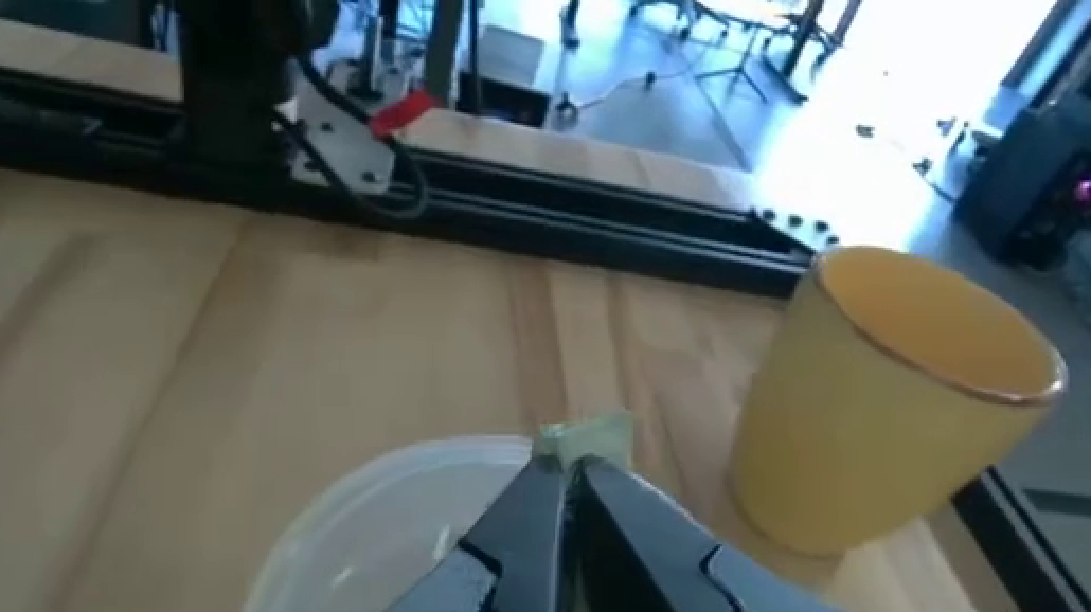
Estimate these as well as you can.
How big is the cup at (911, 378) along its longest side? 4.7 inches.
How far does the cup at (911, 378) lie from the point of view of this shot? 8.0 inches.
